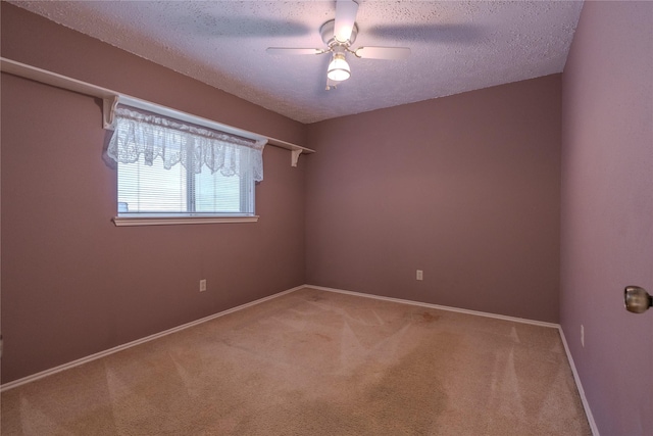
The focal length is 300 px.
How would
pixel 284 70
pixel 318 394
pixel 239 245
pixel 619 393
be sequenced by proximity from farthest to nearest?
pixel 239 245 → pixel 284 70 → pixel 318 394 → pixel 619 393

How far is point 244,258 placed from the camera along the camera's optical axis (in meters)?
3.46

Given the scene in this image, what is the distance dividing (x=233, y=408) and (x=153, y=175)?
6.66 feet

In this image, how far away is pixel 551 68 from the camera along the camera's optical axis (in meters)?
2.70

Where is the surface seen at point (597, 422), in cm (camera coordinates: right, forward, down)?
(130, 142, 98)

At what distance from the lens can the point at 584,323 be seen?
178 cm

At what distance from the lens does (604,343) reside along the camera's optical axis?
136 cm

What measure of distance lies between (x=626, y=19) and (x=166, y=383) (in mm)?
2858

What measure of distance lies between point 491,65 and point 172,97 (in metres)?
2.88

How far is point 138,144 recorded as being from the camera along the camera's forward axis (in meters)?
2.41

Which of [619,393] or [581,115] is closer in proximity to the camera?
[619,393]

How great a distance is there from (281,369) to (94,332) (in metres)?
1.44

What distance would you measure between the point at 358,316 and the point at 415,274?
908 millimetres

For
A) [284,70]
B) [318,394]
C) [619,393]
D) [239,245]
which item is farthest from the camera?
[239,245]

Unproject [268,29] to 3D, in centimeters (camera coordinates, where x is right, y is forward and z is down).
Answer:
(-41, 212, -135)

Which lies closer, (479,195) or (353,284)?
(479,195)

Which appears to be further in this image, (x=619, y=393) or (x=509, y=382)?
(x=509, y=382)

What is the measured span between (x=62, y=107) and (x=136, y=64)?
66 cm

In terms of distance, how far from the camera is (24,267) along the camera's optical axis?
191cm

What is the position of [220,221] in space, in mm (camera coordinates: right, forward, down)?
(-1136, 3191, 33)

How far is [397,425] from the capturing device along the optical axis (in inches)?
59.4

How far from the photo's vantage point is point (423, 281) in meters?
3.49

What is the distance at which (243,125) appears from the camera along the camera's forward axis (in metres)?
3.37
